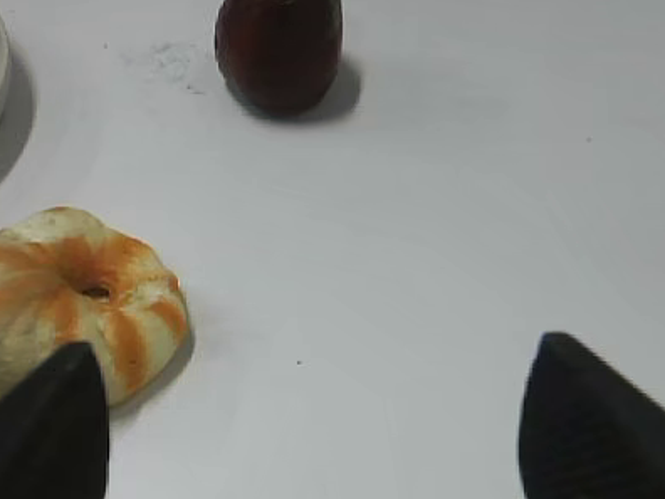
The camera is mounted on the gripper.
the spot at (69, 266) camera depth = 328mm
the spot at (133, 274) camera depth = 336mm
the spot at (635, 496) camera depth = 89mm
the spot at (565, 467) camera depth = 107mm
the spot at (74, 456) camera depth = 103mm
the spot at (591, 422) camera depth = 99mm
